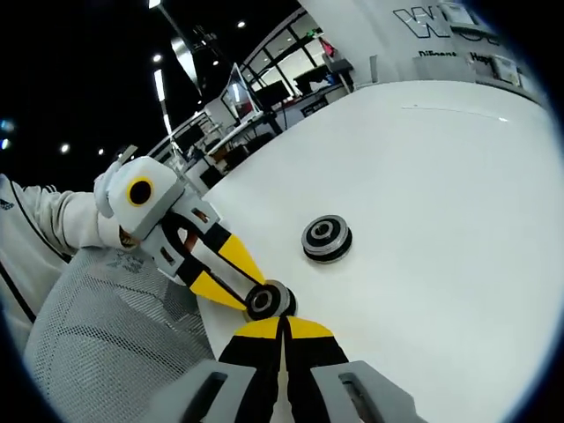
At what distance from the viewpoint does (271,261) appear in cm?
19.2

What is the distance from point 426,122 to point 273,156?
14.32 inches

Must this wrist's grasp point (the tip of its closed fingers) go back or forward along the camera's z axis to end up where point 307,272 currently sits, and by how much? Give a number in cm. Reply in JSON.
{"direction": "forward", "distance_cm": 3.2}

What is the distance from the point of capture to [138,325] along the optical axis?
0.476 feet

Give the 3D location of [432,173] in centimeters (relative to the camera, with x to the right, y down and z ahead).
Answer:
(15.7, -5.5, 14.7)

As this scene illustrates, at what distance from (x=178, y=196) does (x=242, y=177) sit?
0.315 m

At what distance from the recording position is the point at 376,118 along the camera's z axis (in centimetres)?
31.2

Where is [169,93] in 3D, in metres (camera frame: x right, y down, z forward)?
(-2.260, -2.575, 2.470)

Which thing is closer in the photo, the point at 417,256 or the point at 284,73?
the point at 417,256

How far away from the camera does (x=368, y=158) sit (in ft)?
0.743

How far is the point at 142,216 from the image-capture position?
0.429 feet

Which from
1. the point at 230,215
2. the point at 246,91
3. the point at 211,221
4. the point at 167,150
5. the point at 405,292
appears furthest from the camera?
the point at 167,150

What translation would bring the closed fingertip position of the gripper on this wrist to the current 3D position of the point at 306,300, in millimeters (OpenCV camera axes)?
(13, -2, 14)

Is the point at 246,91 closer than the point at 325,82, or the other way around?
the point at 246,91

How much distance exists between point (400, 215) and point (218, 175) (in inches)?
125.27

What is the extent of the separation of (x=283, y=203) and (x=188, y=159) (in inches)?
131.61

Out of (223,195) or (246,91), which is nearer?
(223,195)

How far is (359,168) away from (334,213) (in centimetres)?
8.2

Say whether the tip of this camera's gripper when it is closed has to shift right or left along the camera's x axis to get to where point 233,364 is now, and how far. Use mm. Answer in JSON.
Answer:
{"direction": "left", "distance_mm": 24}

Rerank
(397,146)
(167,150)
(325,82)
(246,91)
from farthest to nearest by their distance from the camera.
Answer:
(167,150) → (325,82) → (246,91) → (397,146)

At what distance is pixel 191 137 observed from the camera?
102.46 inches

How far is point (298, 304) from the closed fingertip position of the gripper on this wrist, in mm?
16

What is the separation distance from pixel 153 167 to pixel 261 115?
0.614 metres

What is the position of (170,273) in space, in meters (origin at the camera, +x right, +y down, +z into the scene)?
(-0.102, 0.044, 0.141)

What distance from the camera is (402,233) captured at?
13.0 centimetres

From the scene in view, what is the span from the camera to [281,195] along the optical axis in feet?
0.917

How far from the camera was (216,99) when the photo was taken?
11.692ft
